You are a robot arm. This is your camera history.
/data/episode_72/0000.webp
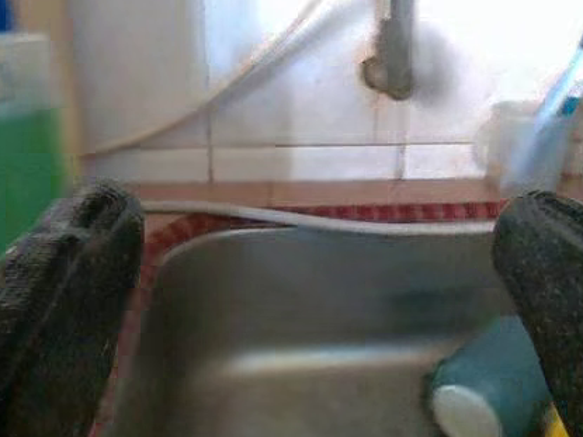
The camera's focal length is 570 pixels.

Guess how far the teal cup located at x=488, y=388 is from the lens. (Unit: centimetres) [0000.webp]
roughly 43.9 centimeters
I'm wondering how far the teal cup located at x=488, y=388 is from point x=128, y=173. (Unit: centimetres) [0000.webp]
roughly 37.5 centimeters
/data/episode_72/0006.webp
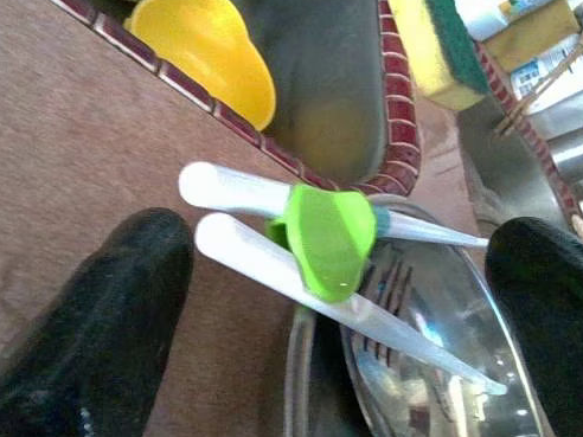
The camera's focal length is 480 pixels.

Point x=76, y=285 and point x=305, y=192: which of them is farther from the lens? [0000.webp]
point x=305, y=192
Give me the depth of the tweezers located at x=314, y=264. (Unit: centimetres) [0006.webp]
roughly 9.7 centimeters
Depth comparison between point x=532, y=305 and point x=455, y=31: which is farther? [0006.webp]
point x=455, y=31
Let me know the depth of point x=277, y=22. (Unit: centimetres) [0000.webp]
roughly 51.1 centimeters
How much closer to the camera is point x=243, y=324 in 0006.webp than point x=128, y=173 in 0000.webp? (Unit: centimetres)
42.4 centimeters
